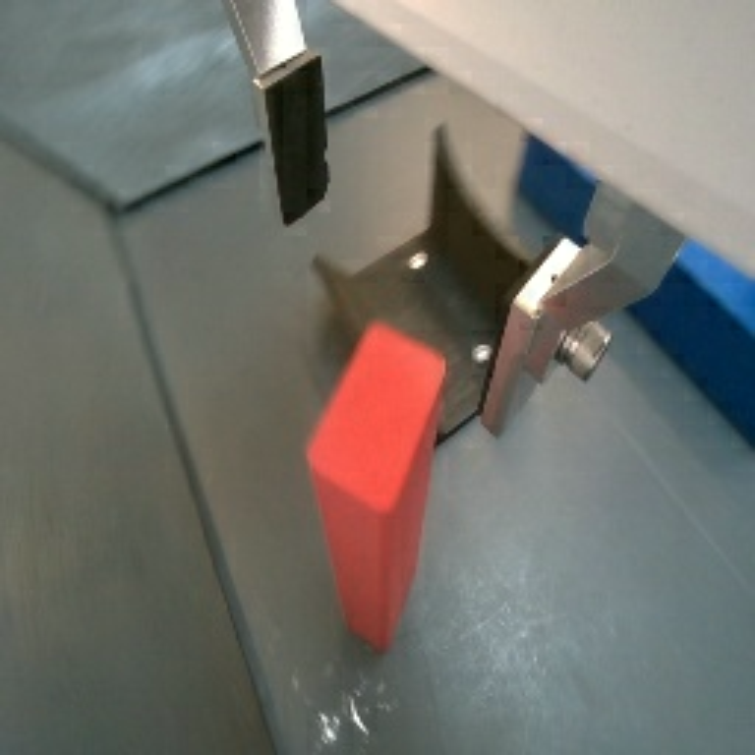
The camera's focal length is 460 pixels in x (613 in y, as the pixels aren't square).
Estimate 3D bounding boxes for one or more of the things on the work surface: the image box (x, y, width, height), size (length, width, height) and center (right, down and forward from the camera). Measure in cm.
1. red rectangular block: [307, 324, 138, 328], [4.5, 2.9, 15.0], [0.2, 5.0, 19.3] cm

